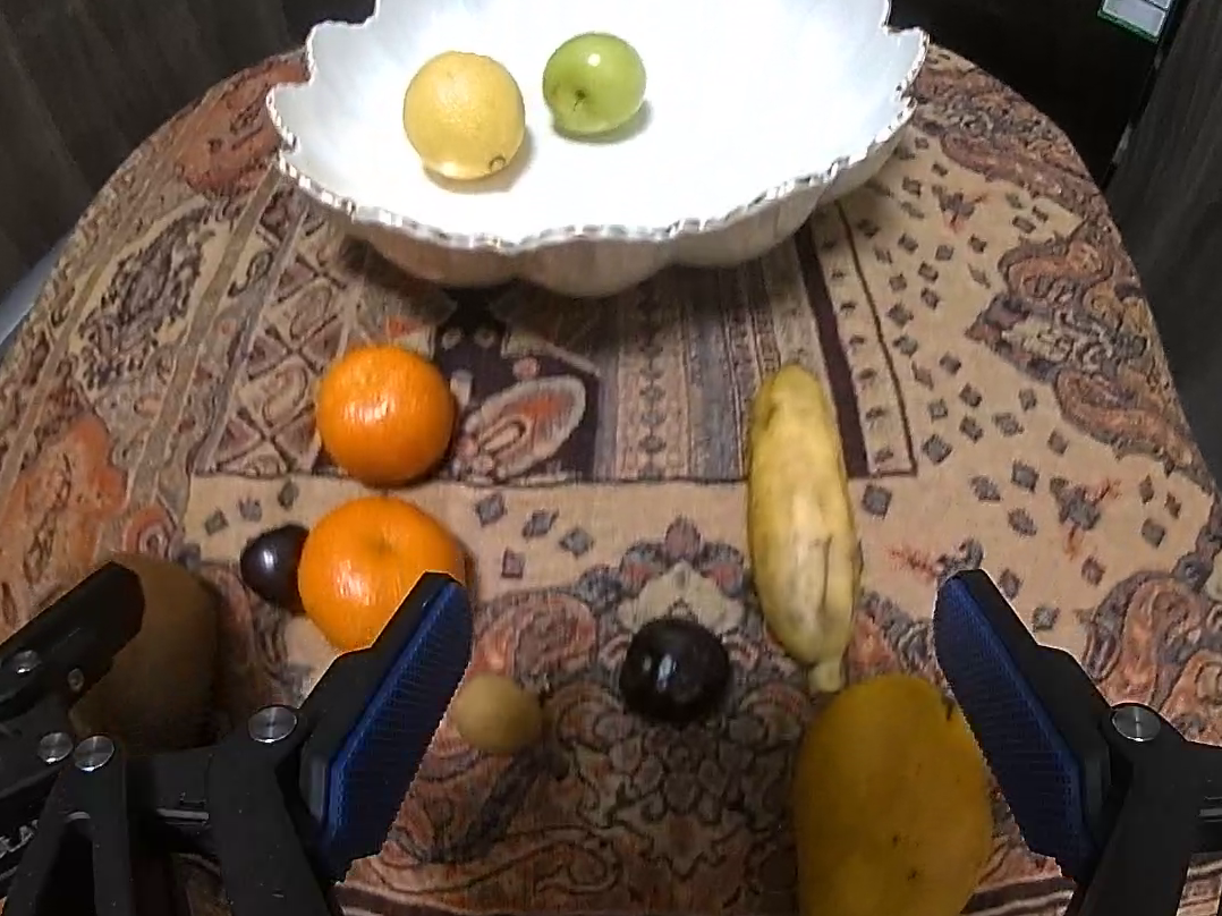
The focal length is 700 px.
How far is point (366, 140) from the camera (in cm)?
28.6
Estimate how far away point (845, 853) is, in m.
0.131
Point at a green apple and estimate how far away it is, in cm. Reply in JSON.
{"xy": [593, 81], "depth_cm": 28.6}
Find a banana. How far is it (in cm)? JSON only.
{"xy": [802, 526], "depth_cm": 18.5}
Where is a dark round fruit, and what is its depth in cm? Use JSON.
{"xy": [676, 669], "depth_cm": 16.6}
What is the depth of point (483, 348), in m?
0.251
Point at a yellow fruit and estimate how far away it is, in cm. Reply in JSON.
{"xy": [890, 781], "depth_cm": 13.6}
